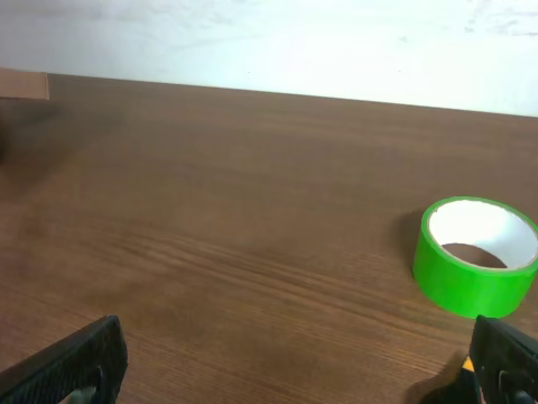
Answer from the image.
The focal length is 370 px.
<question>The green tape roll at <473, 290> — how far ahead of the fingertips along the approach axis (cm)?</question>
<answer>Estimated 14 cm.</answer>
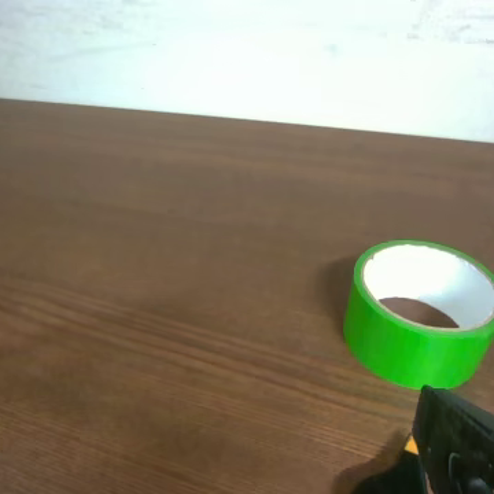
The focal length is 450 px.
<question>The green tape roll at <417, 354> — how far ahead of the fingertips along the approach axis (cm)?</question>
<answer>Estimated 14 cm.</answer>
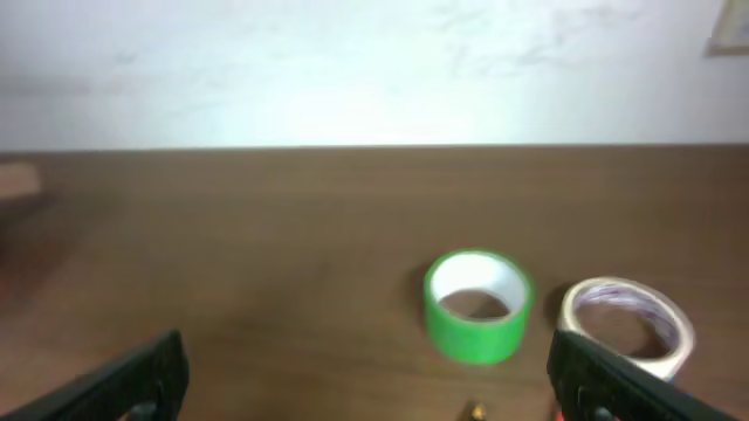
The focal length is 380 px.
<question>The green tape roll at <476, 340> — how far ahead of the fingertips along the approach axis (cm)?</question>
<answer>Estimated 16 cm.</answer>
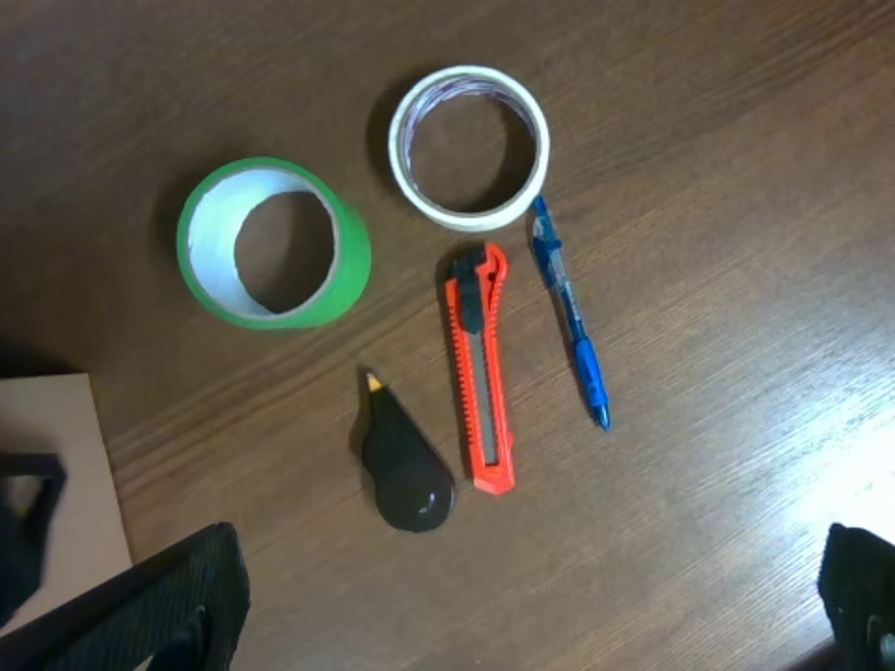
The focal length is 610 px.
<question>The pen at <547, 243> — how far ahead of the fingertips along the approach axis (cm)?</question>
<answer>Estimated 28 cm.</answer>
